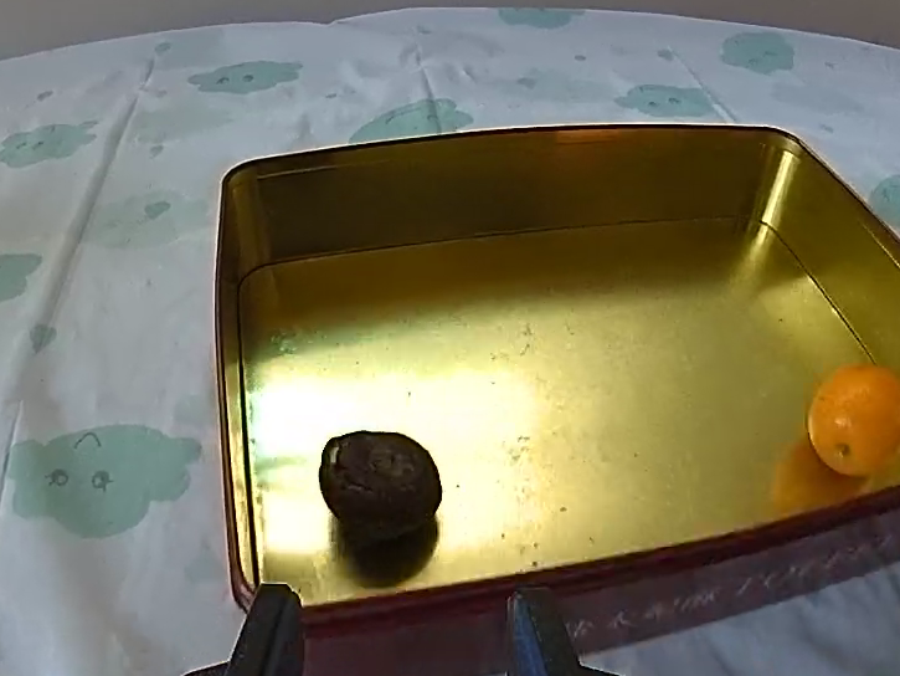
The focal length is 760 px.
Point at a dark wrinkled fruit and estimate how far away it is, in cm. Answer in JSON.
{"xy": [379, 479], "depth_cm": 20.3}
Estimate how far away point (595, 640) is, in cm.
18.4
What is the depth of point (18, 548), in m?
0.212
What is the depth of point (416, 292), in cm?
28.3
